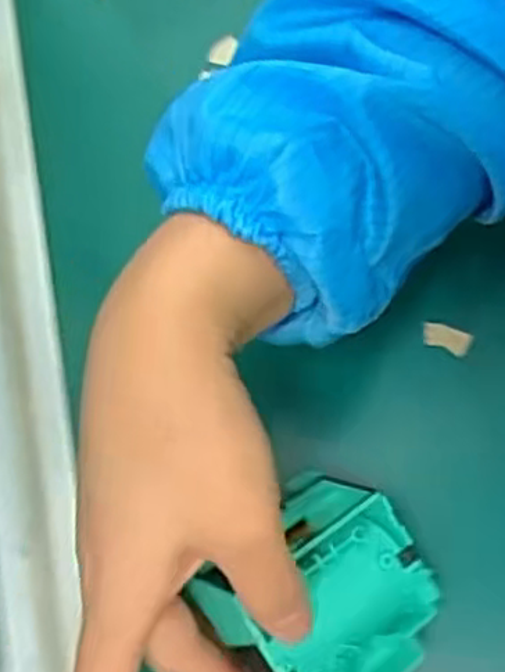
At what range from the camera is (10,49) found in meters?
0.469

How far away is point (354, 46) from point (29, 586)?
0.252 meters

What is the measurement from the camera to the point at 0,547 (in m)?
0.400

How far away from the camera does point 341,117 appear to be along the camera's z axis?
29.6 cm

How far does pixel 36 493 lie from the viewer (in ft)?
1.312

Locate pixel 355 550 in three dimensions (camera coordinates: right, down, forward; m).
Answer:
(0.040, 0.081, 0.344)

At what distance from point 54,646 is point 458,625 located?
0.589 feet

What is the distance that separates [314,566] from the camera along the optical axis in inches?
13.28

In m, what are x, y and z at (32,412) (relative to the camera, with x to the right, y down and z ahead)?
(-0.094, 0.033, 0.411)

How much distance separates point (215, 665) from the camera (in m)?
0.333

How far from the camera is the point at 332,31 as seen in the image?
0.302m

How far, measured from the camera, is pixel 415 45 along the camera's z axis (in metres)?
0.309

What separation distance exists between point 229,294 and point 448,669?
0.763ft

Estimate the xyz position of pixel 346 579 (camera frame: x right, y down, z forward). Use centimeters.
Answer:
(3.6, 9.1, 34.0)

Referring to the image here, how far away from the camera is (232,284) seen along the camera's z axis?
0.943ft
